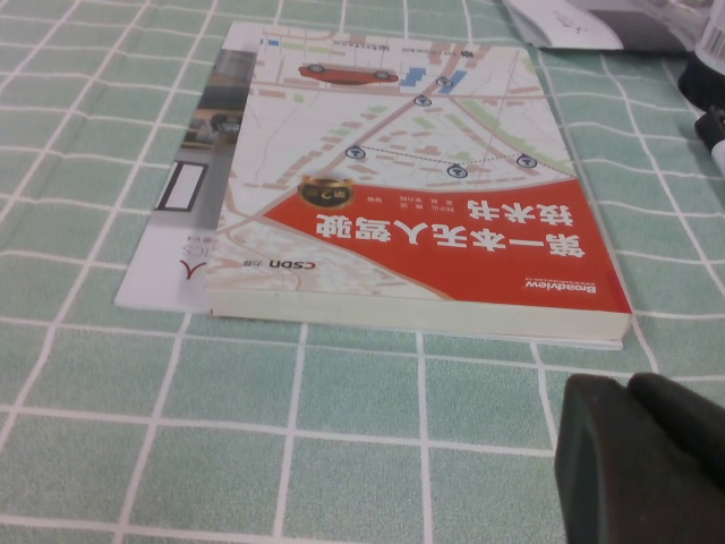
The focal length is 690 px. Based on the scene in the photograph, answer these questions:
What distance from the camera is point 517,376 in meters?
0.282

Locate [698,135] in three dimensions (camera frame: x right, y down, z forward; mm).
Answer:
(217, -93, 451)

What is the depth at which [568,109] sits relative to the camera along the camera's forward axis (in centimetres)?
46.2

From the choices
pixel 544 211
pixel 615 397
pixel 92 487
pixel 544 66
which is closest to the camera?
pixel 615 397

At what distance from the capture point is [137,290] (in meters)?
0.304

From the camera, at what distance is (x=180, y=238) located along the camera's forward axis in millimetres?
331

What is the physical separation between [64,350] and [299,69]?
23.5cm

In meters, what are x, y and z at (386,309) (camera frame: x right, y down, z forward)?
(0.009, 0.013, 0.288)

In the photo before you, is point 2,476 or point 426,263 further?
point 426,263

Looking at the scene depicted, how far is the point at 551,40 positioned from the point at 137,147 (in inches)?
12.28

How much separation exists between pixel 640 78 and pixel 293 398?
386 mm

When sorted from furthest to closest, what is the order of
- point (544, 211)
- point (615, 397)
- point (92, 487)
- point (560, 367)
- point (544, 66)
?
1. point (544, 66)
2. point (544, 211)
3. point (560, 367)
4. point (92, 487)
5. point (615, 397)

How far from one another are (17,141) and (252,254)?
18.2 cm

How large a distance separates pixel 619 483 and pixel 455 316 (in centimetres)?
21.2

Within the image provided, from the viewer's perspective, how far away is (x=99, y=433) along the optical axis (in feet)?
0.816

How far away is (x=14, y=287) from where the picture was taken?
0.300 meters

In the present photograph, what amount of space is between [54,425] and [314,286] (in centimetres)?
10.9

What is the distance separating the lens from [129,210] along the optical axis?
0.346m

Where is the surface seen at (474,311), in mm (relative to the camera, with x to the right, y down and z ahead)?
(46, 13, 287)

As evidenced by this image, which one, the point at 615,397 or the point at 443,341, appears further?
the point at 443,341

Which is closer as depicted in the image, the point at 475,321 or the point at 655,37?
the point at 475,321

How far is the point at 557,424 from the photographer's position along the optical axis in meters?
0.266

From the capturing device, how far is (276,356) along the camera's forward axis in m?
0.281
